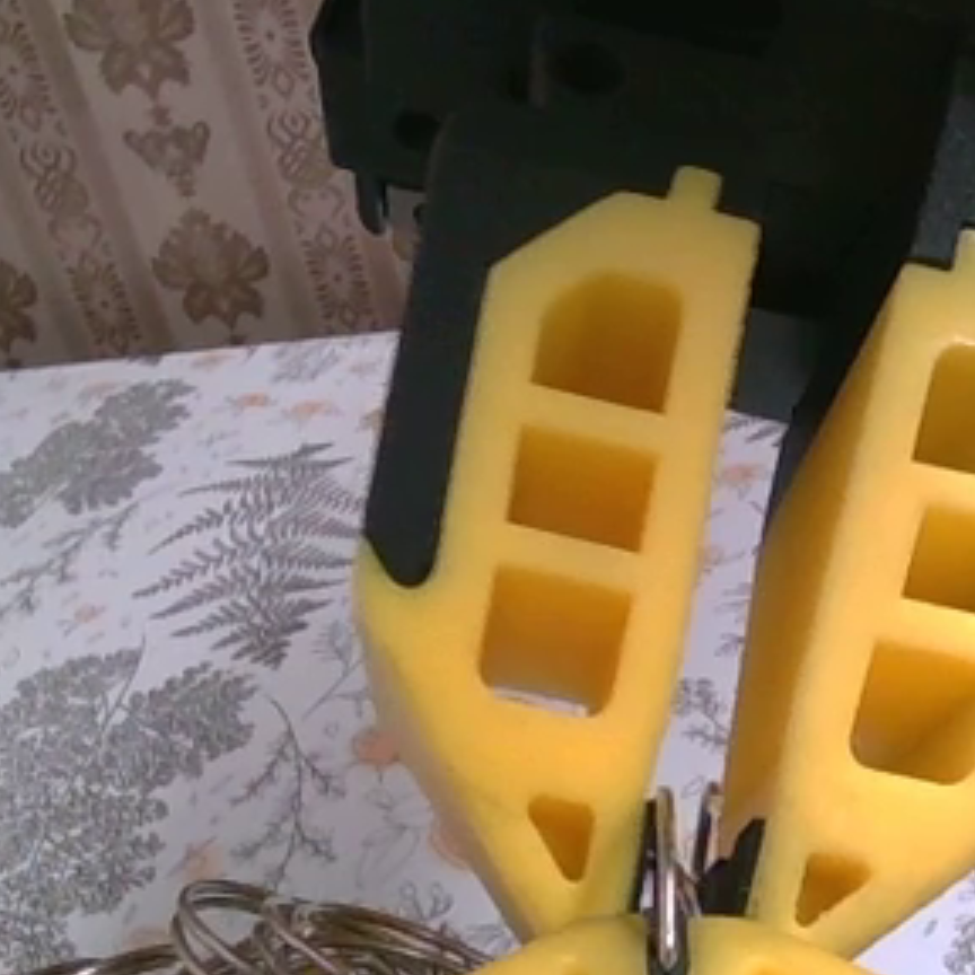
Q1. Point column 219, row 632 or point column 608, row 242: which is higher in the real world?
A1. point column 608, row 242

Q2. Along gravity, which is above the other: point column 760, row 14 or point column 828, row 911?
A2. point column 760, row 14

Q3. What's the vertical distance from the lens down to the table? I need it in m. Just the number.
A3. 0.30

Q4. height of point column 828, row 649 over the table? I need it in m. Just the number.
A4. 0.23

